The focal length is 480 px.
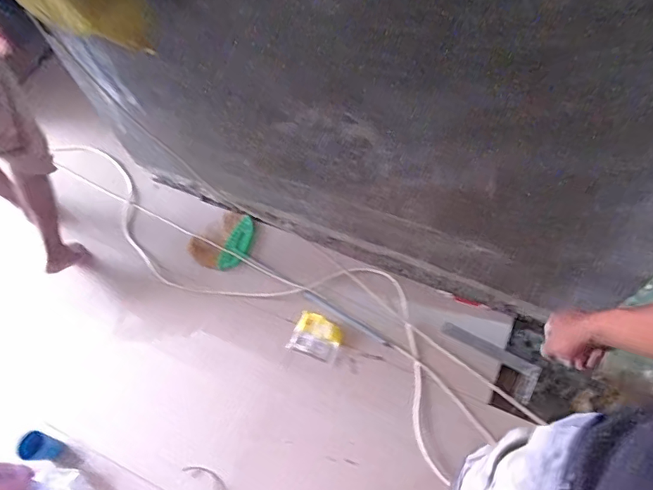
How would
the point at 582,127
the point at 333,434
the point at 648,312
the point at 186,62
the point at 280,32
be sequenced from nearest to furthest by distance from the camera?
the point at 648,312 < the point at 582,127 < the point at 280,32 < the point at 186,62 < the point at 333,434

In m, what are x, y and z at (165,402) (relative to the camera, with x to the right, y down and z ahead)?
(-0.479, 0.467, 1.418)

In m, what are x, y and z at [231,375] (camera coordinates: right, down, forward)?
(-0.289, 0.396, 1.448)

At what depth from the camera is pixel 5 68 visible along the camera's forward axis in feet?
4.238

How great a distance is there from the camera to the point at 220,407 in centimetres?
139.7

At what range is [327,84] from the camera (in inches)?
36.93

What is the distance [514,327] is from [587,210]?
607 mm

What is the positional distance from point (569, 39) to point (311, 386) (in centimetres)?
113.2

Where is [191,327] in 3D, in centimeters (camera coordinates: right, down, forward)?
(-43.7, 26.8, 154.7)

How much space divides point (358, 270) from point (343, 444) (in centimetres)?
53.0

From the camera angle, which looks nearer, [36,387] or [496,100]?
[496,100]

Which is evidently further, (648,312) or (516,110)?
(516,110)

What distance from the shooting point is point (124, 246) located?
1.643 meters

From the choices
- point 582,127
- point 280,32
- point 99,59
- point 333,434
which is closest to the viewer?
point 582,127

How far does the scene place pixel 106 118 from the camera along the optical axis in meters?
1.509

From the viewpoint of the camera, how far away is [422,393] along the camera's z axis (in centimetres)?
137.1

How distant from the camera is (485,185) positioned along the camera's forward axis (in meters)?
1.017

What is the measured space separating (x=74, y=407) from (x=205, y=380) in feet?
1.285

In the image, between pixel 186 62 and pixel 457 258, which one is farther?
pixel 457 258

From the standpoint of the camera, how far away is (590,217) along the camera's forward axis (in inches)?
37.85

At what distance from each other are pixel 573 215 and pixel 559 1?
22.53 inches

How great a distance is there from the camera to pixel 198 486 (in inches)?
51.59

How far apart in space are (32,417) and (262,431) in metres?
0.685
